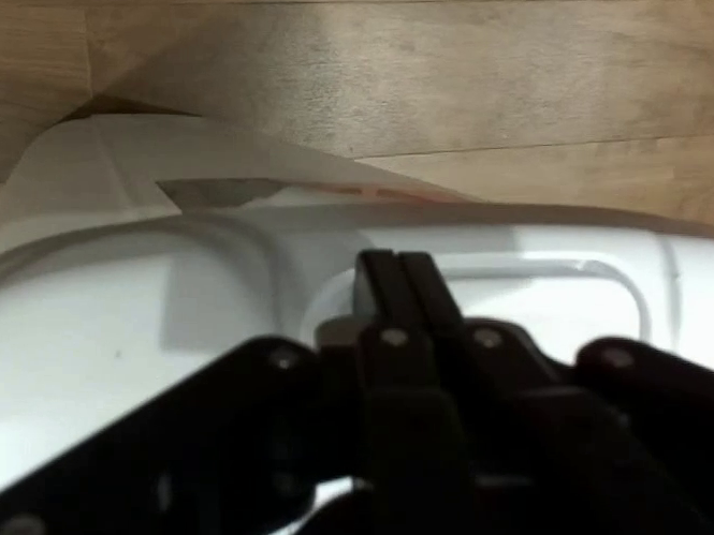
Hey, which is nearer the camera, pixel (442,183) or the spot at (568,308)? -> The spot at (568,308).
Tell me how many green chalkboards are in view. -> There are no green chalkboards in view.
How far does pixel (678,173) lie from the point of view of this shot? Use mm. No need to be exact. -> 943 millimetres.
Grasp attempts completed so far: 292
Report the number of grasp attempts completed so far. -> So far, 292 grasp attempts have been completed.
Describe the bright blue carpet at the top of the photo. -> The surface at the top isn't bright blue carpet; it is brown and looks like wood planks.
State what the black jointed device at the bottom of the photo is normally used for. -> It is a gripper, normally used for grasping and holding objects.
